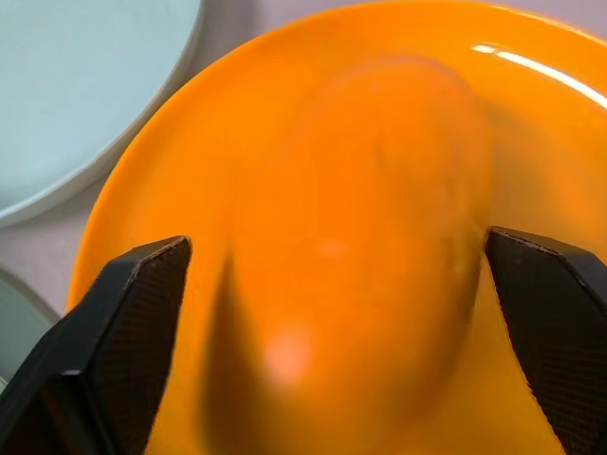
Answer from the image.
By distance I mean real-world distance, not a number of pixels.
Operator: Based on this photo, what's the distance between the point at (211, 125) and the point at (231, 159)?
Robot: roughly 1.5 cm
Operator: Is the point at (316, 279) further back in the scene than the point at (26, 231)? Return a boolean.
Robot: false
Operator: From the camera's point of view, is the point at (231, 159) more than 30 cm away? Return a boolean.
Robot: false
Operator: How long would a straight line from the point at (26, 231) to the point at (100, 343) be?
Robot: roughly 12.2 cm
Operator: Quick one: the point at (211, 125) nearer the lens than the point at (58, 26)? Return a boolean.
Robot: true
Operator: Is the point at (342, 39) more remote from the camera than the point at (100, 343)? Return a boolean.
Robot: true
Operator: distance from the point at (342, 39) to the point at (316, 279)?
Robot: roughly 10.0 cm
